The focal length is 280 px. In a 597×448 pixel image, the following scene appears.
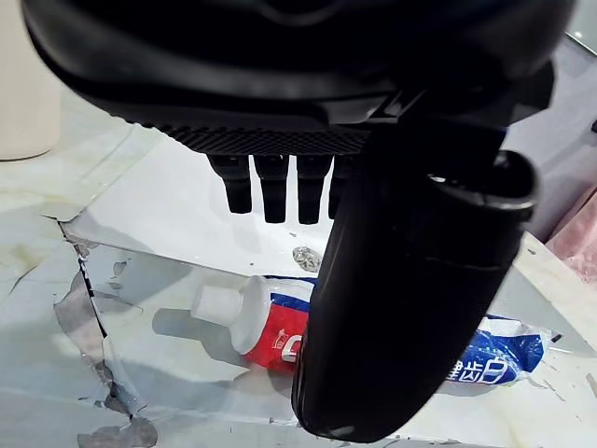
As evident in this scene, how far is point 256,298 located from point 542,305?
0.345m

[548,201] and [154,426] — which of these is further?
[548,201]

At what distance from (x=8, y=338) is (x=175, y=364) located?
6.1cm

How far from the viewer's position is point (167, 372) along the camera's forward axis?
0.116 m

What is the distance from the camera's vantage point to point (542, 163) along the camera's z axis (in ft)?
1.869

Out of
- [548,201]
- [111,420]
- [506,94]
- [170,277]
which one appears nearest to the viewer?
[506,94]

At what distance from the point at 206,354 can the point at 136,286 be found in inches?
2.00

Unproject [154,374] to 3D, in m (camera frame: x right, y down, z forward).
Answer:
(-0.064, 0.055, 0.114)

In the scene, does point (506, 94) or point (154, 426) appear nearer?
point (506, 94)

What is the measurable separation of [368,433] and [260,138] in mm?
73

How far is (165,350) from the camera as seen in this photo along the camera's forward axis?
12.3 centimetres

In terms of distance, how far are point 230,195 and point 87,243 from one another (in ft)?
0.284

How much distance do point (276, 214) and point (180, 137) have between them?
8.8 centimetres

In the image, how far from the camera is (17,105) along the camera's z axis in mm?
154

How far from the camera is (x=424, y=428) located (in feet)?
0.453

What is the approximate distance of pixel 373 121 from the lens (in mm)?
54

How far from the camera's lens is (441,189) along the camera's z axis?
0.039m

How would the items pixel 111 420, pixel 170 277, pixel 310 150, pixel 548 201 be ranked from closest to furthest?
pixel 310 150 → pixel 111 420 → pixel 170 277 → pixel 548 201

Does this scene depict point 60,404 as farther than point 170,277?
No

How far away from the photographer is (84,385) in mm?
103

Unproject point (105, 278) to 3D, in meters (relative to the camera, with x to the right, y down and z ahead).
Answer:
(-0.101, 0.020, 0.138)

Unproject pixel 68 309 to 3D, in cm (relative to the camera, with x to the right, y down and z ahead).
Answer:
(-10.5, 3.1, 12.1)

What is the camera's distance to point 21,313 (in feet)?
0.370
